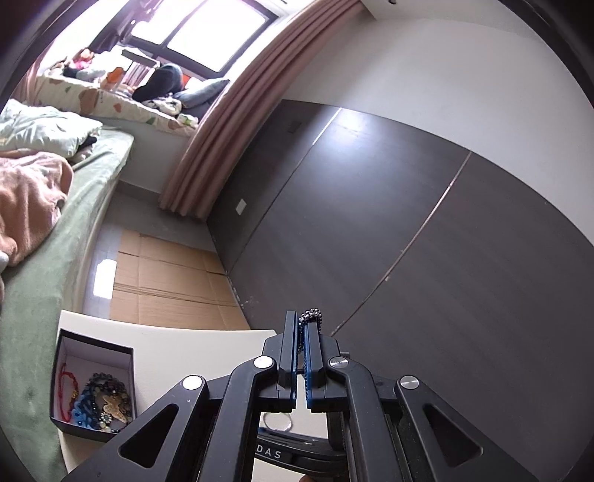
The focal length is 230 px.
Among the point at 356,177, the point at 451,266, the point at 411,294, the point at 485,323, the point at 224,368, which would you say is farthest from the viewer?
the point at 356,177

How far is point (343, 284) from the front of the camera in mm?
816

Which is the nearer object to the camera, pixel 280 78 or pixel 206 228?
pixel 280 78

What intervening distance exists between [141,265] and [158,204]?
0.755 metres

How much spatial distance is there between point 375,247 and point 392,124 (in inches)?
21.95

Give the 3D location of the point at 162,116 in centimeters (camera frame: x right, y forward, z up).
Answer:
(-93.1, 112.4, 96.5)

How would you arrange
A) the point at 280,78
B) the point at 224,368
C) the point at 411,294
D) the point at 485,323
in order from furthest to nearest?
1. the point at 280,78
2. the point at 411,294
3. the point at 485,323
4. the point at 224,368

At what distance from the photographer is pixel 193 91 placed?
52.43 inches

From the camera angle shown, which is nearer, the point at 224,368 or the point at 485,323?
the point at 224,368

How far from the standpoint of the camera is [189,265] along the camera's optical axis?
1214 mm

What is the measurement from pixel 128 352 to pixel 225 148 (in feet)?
5.061

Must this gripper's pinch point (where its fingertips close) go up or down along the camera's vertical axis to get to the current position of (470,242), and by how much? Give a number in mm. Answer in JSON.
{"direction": "up", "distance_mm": 82}

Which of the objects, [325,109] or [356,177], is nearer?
[356,177]

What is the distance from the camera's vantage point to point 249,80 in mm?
1150

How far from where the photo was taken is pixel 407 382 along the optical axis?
61mm

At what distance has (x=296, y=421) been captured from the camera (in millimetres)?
318

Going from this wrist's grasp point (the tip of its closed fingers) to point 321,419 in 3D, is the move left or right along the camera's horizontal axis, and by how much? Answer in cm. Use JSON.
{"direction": "right", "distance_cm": 4.1}

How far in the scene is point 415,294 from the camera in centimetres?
63.4

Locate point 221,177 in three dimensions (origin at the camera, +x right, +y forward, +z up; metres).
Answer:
(-0.572, 1.547, 0.592)

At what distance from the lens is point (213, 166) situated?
1.460 m

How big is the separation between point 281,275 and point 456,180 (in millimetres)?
824

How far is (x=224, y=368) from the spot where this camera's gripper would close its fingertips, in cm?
28.5

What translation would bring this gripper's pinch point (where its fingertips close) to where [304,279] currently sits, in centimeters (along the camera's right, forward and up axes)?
(2.3, 81.6, -5.2)

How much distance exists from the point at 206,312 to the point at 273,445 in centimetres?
100.1

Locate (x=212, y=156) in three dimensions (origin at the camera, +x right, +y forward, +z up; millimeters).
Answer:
(-587, 1371, 694)

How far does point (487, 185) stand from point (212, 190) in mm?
1653

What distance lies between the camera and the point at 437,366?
1.727 feet
